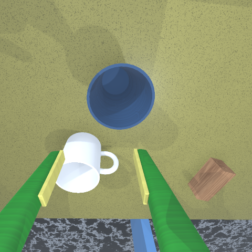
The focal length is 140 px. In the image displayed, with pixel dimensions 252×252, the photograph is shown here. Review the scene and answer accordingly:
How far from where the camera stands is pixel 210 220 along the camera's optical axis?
217.8 centimetres

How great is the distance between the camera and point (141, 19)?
0.217 m

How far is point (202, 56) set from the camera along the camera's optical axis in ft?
0.842

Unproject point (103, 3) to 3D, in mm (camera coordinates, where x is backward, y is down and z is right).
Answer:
(-200, -176, -33)

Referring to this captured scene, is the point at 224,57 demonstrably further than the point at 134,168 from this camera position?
No

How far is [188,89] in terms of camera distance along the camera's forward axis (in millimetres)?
282

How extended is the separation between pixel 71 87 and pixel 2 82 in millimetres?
120

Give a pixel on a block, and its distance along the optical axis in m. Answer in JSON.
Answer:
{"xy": [210, 179], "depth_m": 0.360}

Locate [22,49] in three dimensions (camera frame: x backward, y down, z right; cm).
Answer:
(-21.0, -12.3, -16.7)

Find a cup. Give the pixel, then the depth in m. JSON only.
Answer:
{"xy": [121, 96], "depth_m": 0.253}

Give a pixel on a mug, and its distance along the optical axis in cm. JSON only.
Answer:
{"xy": [80, 172], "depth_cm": 29.7}

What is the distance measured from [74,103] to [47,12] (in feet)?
0.464

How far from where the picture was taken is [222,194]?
459mm

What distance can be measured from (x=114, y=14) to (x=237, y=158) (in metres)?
0.423

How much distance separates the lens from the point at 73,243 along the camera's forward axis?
2.156 metres

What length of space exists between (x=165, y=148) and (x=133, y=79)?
0.193m

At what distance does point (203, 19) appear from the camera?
230 mm

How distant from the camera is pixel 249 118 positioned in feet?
1.090
